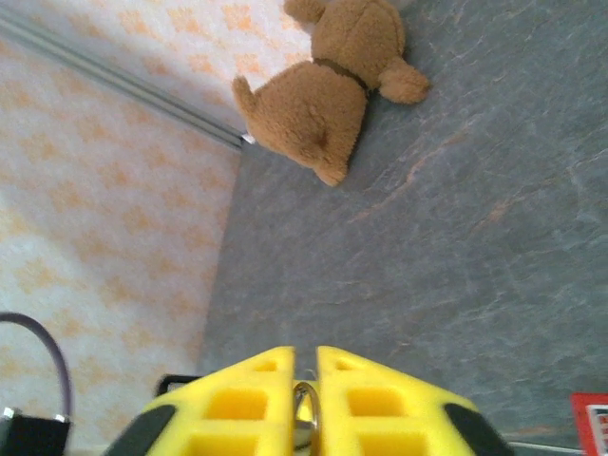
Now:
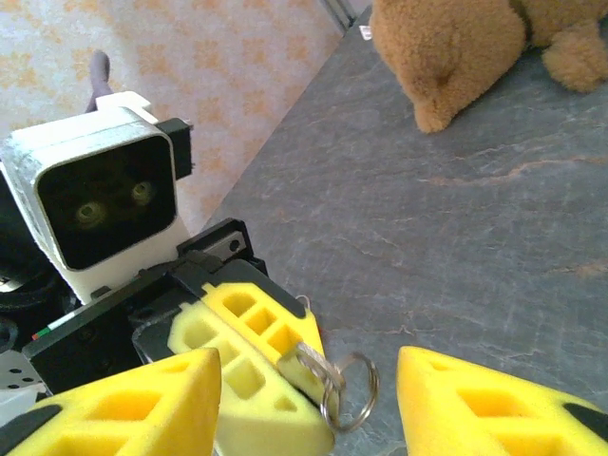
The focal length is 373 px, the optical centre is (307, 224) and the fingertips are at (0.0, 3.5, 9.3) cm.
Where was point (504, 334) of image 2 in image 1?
[472, 296]
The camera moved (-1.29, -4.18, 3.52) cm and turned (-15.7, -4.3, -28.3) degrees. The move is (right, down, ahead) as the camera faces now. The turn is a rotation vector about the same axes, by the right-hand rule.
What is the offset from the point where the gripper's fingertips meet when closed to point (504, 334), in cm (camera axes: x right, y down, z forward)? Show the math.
Match in image 1: (472, 296)
Lens distortion: small
Without the rotation = (472, 296) rotated by (15.7, 4.3, 28.3) degrees = (468, 273)
Disparity in y = 273 - 334 = -61 px
Pixels from centre = 273 - 224 = 49 px
Depth = (focal length * move down - pixels from centre * move ahead) / disparity = (373 * (-4.18) - 49 * 3.52) / (-61) = (-1559.14 - 172.48) / (-61) = -1731.62 / (-61) = 28.4 cm
Right of the camera ~ 15.2 cm
Down from the camera ~ 8.5 cm
From the fingertips = (right, down, depth) - fingertips = (15.2, 8.5, 28.4) - (0.0, 3.5, 9.3) = (15.2, 5.0, 19.1) cm
Is that point where the fingertips would close? no
